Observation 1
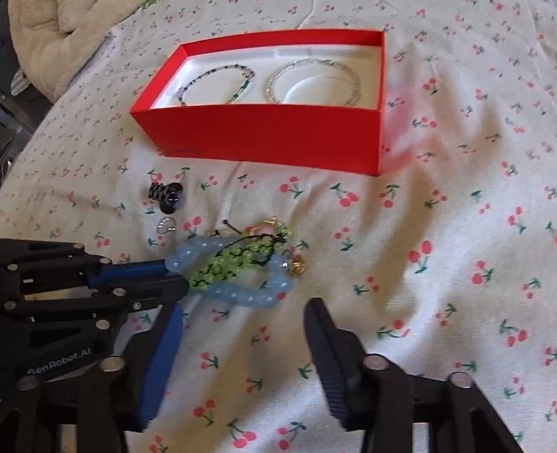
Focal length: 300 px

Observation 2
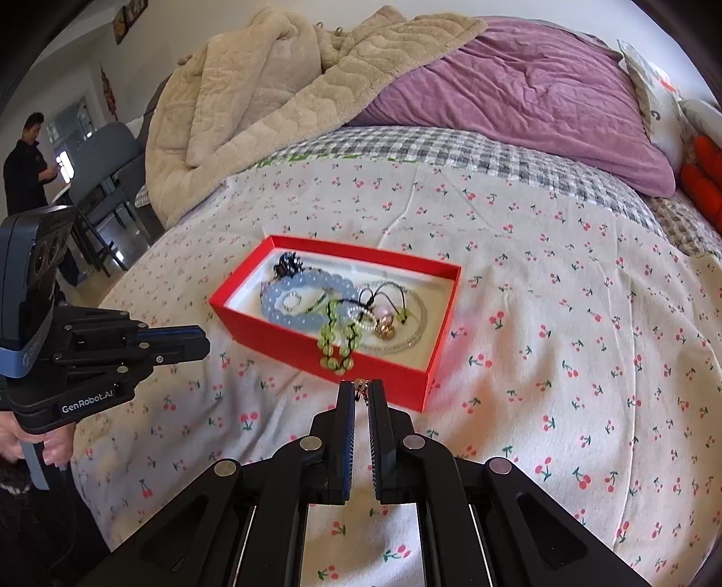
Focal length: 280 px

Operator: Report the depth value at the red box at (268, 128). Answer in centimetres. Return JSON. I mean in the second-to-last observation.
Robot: {"answer_cm": 17.7}
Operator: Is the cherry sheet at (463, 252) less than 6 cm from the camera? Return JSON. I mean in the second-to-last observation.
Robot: {"answer": false}
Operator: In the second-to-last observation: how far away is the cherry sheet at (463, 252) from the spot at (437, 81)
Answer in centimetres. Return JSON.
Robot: {"answer_cm": 14.4}
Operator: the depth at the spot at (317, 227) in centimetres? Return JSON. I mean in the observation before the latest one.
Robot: {"answer_cm": 18.1}
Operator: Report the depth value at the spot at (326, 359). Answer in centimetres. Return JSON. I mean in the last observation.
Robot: {"answer_cm": 15.2}
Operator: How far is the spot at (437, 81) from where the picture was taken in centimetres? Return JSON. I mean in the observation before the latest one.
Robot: {"answer_cm": 20.1}
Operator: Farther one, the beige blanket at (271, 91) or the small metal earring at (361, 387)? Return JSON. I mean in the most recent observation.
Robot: {"answer": "beige blanket"}
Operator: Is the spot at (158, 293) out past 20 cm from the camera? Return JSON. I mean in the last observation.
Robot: {"answer": true}
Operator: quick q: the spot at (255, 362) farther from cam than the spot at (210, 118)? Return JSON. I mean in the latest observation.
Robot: {"answer": false}
